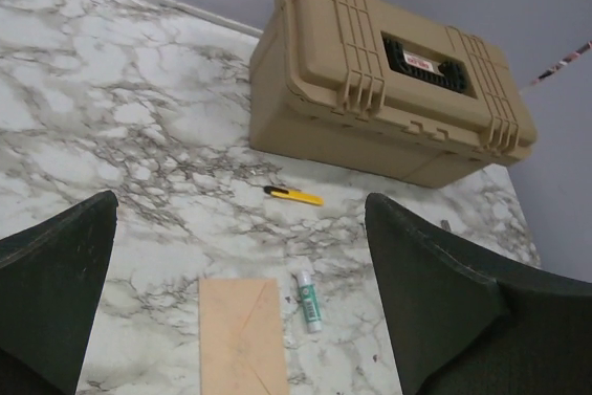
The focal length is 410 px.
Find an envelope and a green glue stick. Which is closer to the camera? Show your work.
Envelope: pixel (243, 365), depth ≈ 50.0 cm
Green glue stick: pixel (306, 289), depth ≈ 58.2 cm
Comparison: 50.0 < 58.2
Closer to the camera: envelope
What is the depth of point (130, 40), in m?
0.681
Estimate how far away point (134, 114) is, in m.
0.614
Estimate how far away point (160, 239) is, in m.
0.537
